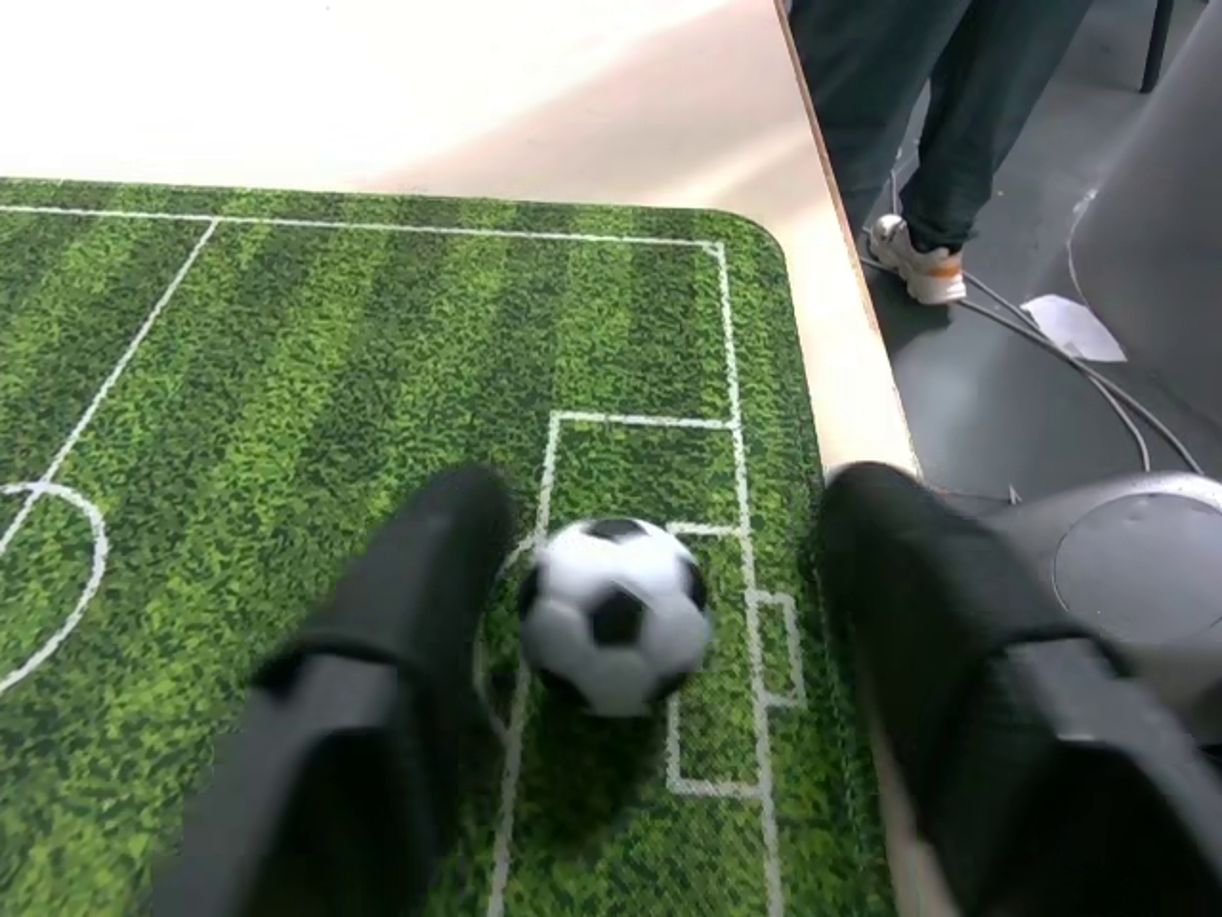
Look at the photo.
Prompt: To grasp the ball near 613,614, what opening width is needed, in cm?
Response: 2.4 cm.

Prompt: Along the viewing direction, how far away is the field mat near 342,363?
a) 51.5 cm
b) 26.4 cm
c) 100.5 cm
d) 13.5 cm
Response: d) 13.5 cm

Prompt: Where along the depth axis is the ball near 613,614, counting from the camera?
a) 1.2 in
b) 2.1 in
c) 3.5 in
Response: c) 3.5 in

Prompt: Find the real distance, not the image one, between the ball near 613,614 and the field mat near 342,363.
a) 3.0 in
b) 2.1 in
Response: a) 3.0 in

